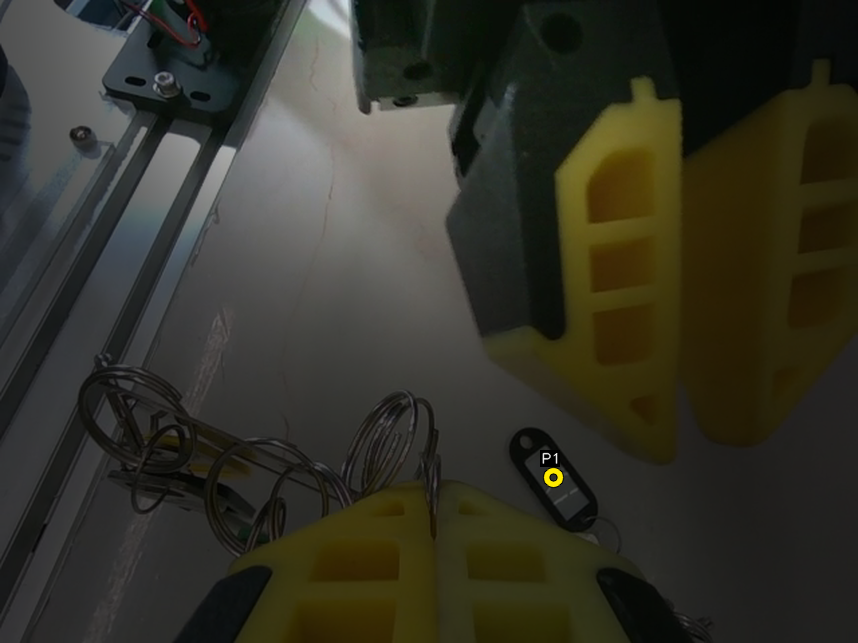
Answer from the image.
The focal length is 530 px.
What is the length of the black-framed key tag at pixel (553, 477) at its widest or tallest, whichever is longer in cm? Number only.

4.9

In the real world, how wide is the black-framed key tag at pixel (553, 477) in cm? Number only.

2.0

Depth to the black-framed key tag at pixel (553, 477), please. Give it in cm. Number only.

22.8

